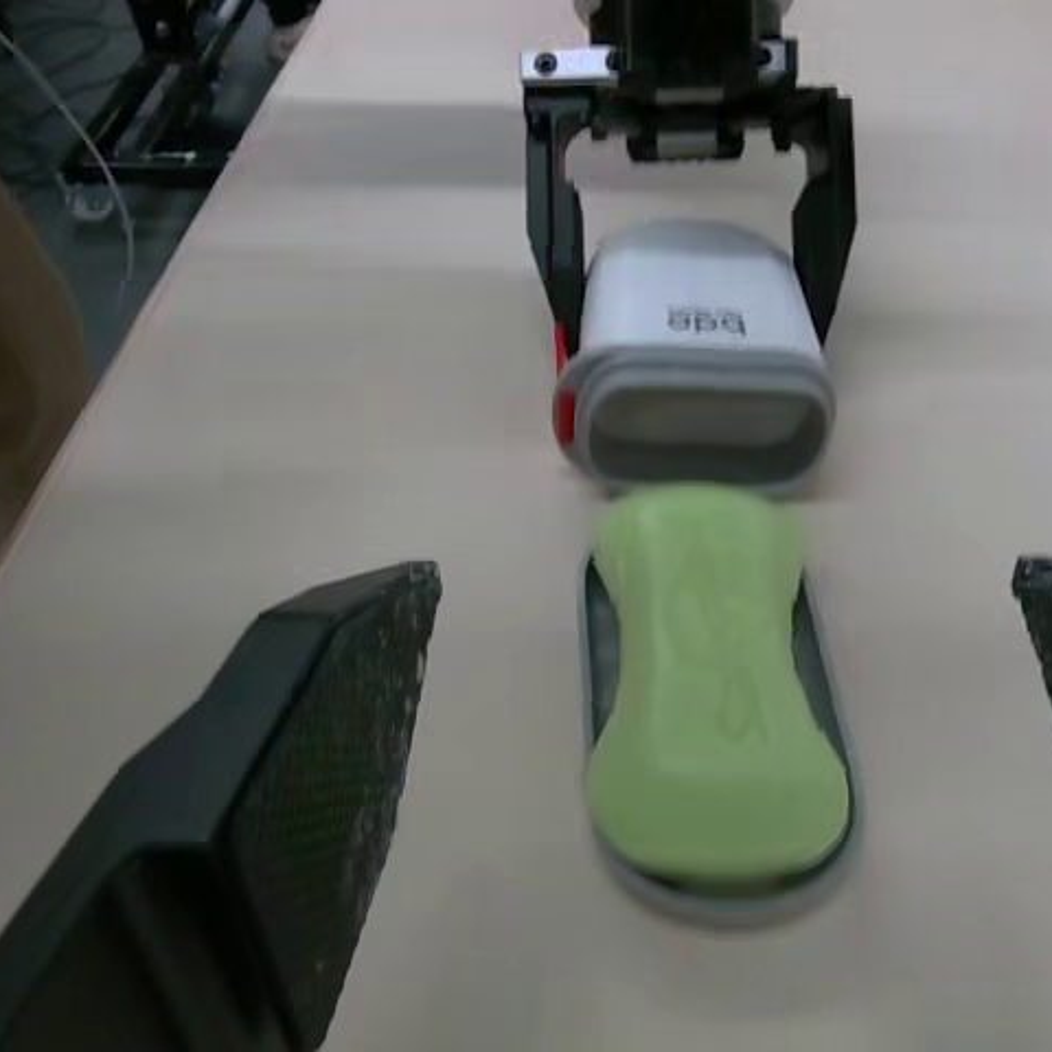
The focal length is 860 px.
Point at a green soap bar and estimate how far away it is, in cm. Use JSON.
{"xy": [715, 776], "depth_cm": 15.4}
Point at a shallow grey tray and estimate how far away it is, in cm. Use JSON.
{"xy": [759, 904], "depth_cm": 15.5}
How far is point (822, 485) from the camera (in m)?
0.23
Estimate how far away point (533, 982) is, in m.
0.14
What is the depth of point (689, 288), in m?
0.23
